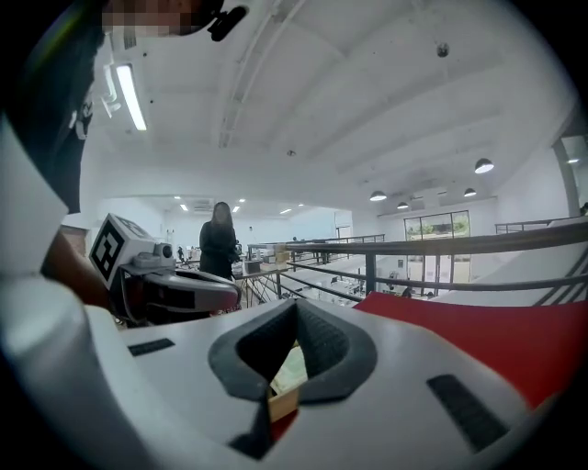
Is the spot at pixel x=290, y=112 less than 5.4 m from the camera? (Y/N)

Y

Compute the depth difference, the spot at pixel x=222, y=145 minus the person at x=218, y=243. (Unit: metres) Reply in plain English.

The depth of the spot at pixel x=222, y=145 exceeds that of the person at x=218, y=243 by 1.43 m.

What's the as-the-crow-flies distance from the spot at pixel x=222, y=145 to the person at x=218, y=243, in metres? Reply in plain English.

Measured point to point, the spot at pixel x=222, y=145 and the person at x=218, y=243 are 2.80 m apart.

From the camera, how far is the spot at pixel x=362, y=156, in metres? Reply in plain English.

Measured from the camera, the spot at pixel x=362, y=156 is 3.90 m away.

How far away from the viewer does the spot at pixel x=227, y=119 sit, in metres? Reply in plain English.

In camera coordinates, the spot at pixel x=227, y=119 has a depth of 2.14 m.

